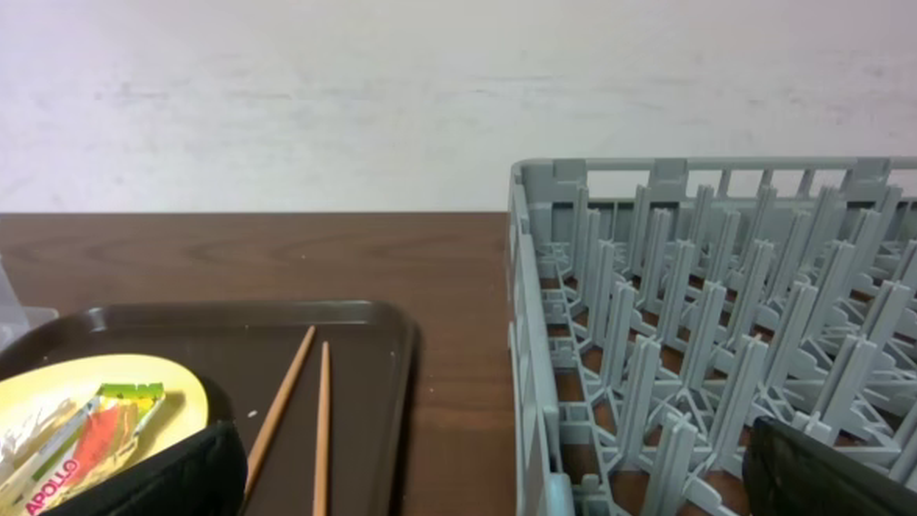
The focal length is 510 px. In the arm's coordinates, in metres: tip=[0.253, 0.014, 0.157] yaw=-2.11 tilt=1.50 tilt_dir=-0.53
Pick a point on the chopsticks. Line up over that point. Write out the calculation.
Chopsticks: pixel (322, 426)
Spot straight below the gripper: below the image
Error right in the image ≈ -0.107 m
Error up in the image ≈ 0.165 m
Image right, in the arm's axes = (cos(yaw), sin(yaw)) = (cos(-2.11), sin(-2.11)) = (-0.513, -0.858)
Image up, in the arm's axes = (-sin(yaw), cos(yaw)) = (0.858, -0.513)
Move = error right × image right + error up × image up = -0.107 × (-0.513, -0.858) + 0.165 × (0.858, -0.513) = (0.196, 0.007) m
Goal = tip + move = (0.253, 0.014) + (0.196, 0.007) = (0.449, 0.021) m
Distance to move = √(0.196² + 0.007²) = 0.196 m
Lined up already (within 0.02 m)? 0.196 ≥ 0.02, so no
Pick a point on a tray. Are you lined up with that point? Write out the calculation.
Tray: pixel (380, 338)
Spot straight below the gripper: below the image
Error right in the image ≈ -0.088 m
Error up in the image ≈ 0.258 m
Image right, in the arm's axes = (cos(yaw), sin(yaw)) = (cos(-2.11), sin(-2.11)) = (-0.513, -0.858)
Image up, in the arm's axes = (-sin(yaw), cos(yaw)) = (0.858, -0.513)
Move = error right × image right + error up × image up = -0.088 × (-0.513, -0.858) + 0.258 × (0.858, -0.513) = (0.267, -0.057) m
Goal = tip + move = (0.253, 0.014) + (0.267, -0.057) = (0.520, -0.043) m
Distance to move = √(0.267² + (-0.057)²) = 0.273 m
Lined up (within 0.02 m)? 0.273 ≥ 0.02, so no
